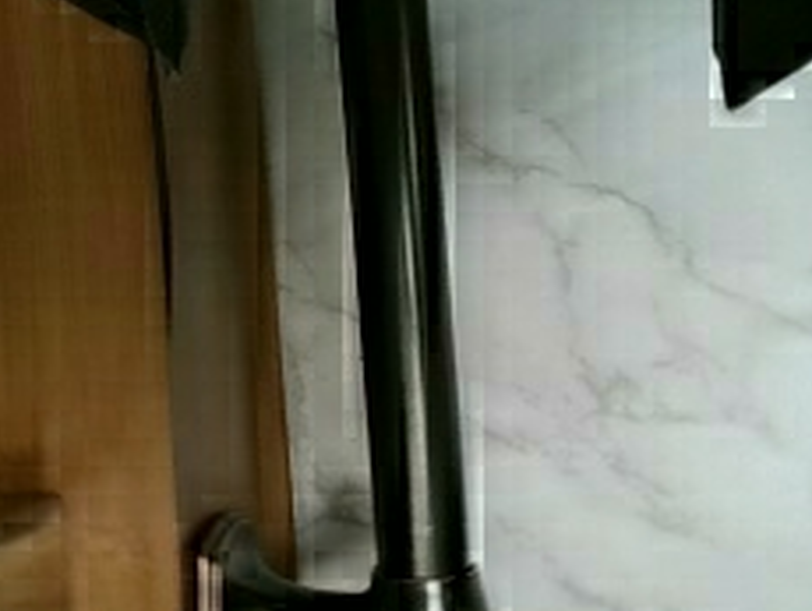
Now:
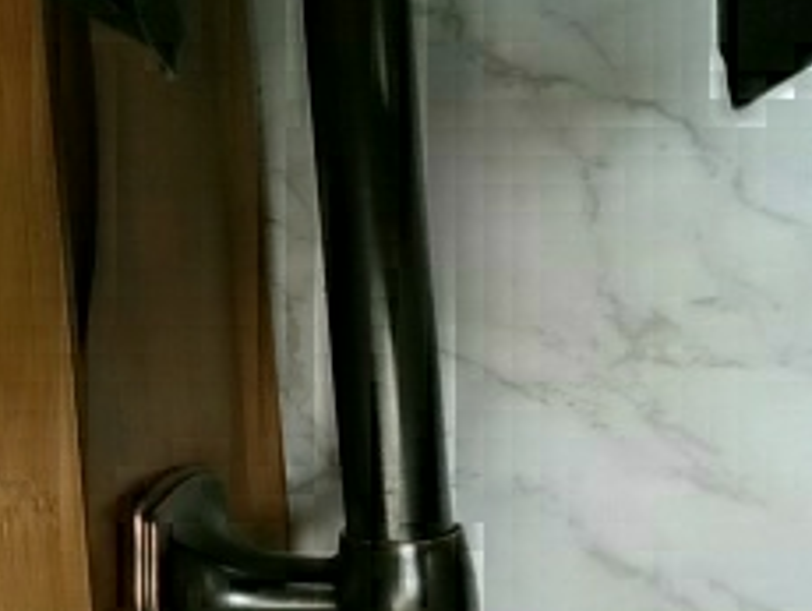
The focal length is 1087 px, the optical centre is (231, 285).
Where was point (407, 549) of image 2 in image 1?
[432, 586]
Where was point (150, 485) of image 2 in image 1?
[205, 529]
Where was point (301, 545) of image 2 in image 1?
[305, 576]
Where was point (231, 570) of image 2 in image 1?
[281, 605]
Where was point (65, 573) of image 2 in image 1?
[158, 610]
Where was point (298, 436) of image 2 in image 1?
[304, 481]
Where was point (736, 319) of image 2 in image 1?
[687, 380]
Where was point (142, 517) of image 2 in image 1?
[207, 558]
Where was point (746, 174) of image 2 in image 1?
[695, 256]
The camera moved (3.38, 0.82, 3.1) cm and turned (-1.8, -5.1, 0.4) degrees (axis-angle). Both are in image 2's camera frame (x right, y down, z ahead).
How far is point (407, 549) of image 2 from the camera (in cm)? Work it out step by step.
In image 1: (432, 586)
Lens distortion: small
Without the rotation = (432, 586) rotated by (1.8, 5.1, -0.4) degrees = (534, 554)
Shift in x = 534 - 407 = 127 px
Pixels from centre = 534 - 231 = 303 px
Depth = (focal length * move right - pixels from centre * move ahead) / shift = (1087 * 3.38 - 303 * 3.1) / 127 = (3674.06 - 939.3) / 127 = 2734.76 / 127 = 21.5 cm
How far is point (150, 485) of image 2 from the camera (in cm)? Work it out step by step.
In image 1: (205, 529)
Lens distortion: small
Without the rotation = (205, 529) rotated by (1.8, 5.1, -0.4) degrees = (303, 494)
Shift in x = 303 - 150 = 153 px
Pixels from centre = 303 - 231 = 72 px
Depth = (focal length * move right - pixels from centre * move ahead) / shift = (1087 * 3.38 - 72 * 3.1) / 153 = (3674.06 - 223.2) / 153 = 3450.86 / 153 = 22.6 cm
